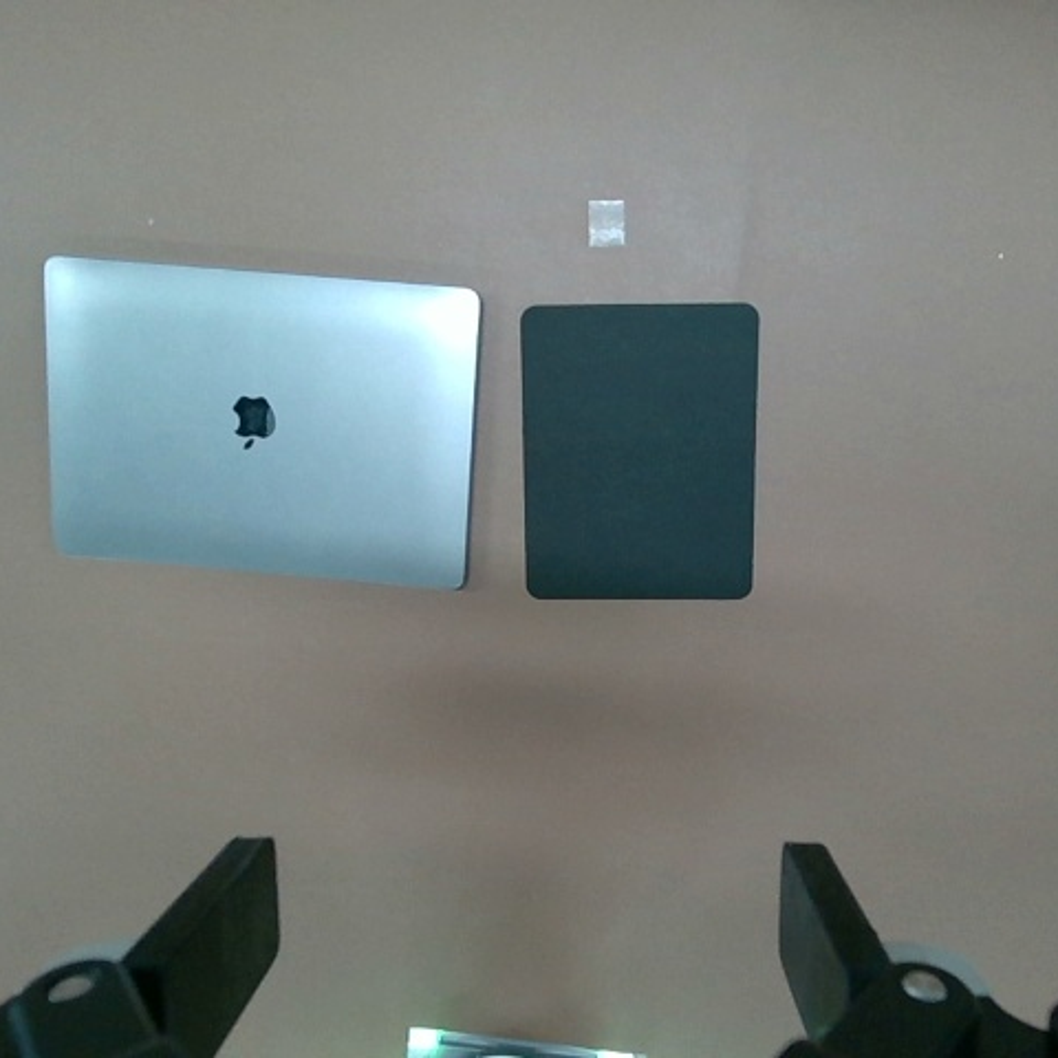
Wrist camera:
The length of the silver laptop is what? A rough figure will do. Answer in a sentence. Along its longest axis, the silver laptop measures 30 cm.
Check whether the silver laptop measures more than 10 cm from side to side. yes
Depth reading at the silver laptop? A rough figure will do. Answer in a sentence. The picture puts the silver laptop at a depth of 60 cm.
